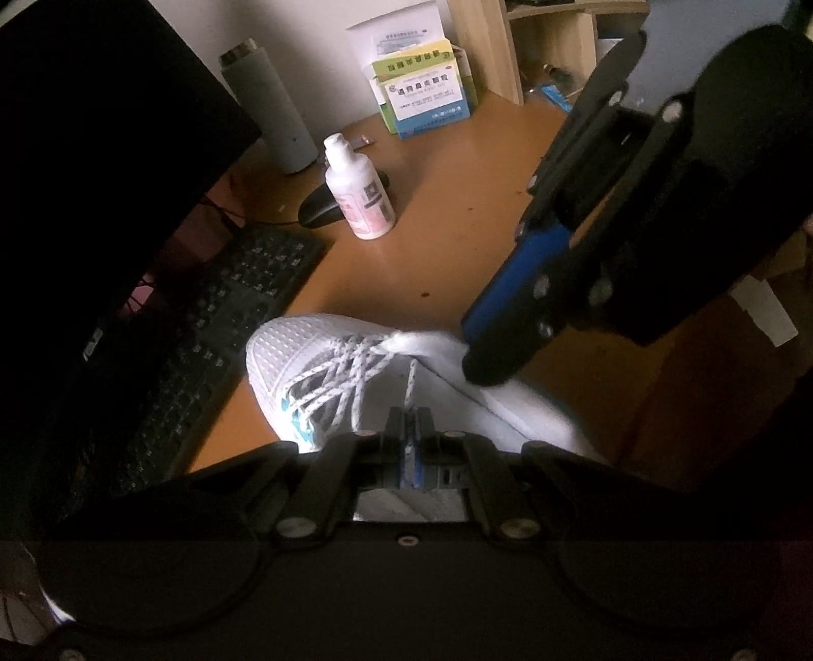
Would the white bottle at [362, 195] go between two walls 10 centimeters apart?
Yep
Which is closest to the camera between the grey flask at [270, 109] and the keyboard at [219, 325]? Answer in a sentence.
Between the grey flask at [270, 109] and the keyboard at [219, 325], the lens is nearest to the keyboard.
Which one is more distant from the lens: the white shoe at [290, 355] or the counter at [447, 213]? Answer in a sentence.
Comparing how far the white shoe at [290, 355] and the counter at [447, 213] are from the camera, the farther is the counter.
